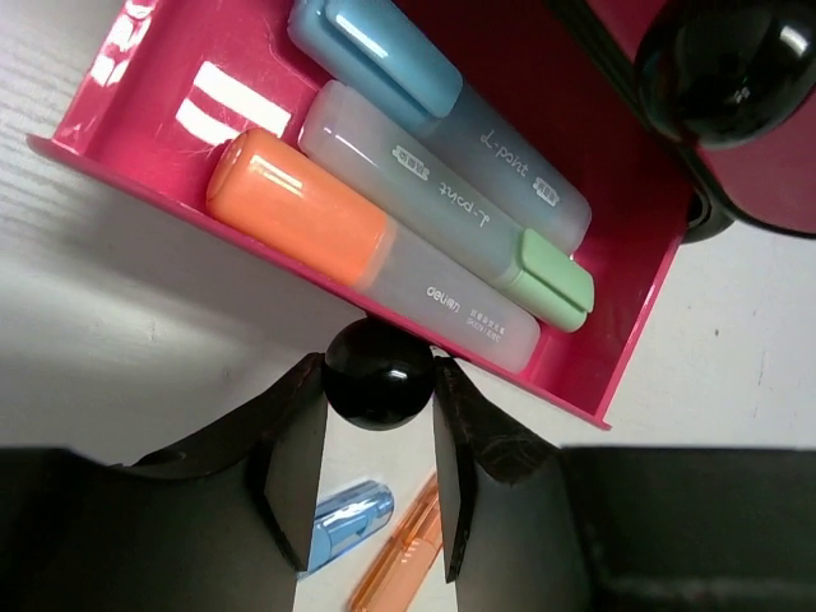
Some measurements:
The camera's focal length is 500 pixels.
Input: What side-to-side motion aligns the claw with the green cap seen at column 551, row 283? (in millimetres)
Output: 58mm right
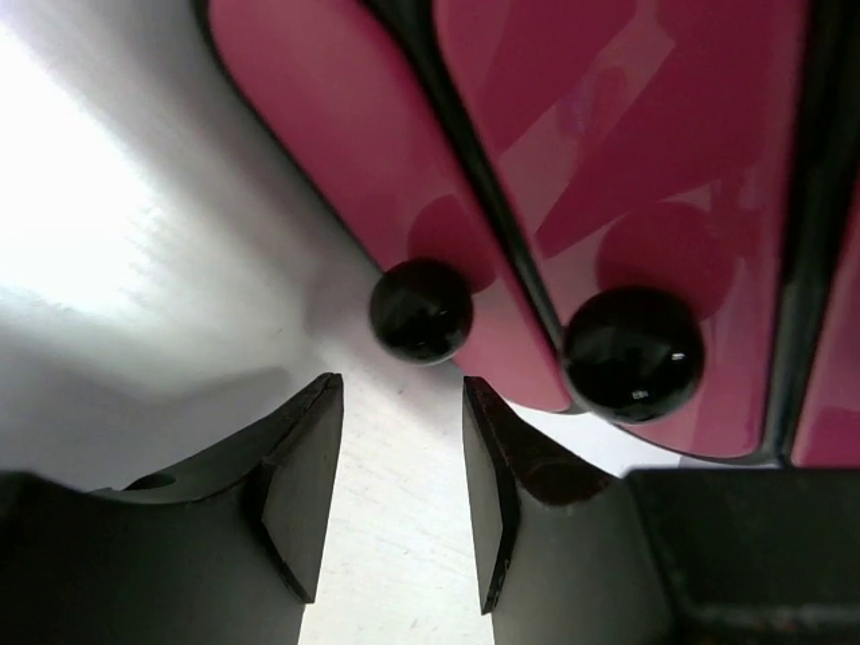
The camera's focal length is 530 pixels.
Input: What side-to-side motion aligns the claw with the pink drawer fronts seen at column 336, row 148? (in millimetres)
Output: 15mm left
